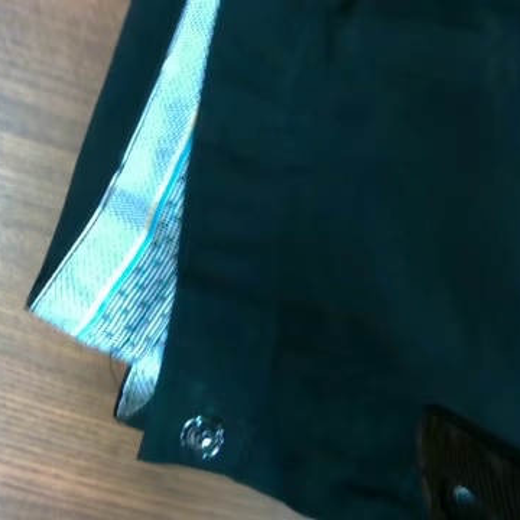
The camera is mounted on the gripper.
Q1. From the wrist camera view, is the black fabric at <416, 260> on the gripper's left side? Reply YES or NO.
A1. NO.

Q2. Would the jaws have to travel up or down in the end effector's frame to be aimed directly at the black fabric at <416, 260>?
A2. Down.

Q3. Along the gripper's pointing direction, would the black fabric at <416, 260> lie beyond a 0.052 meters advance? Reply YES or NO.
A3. YES.

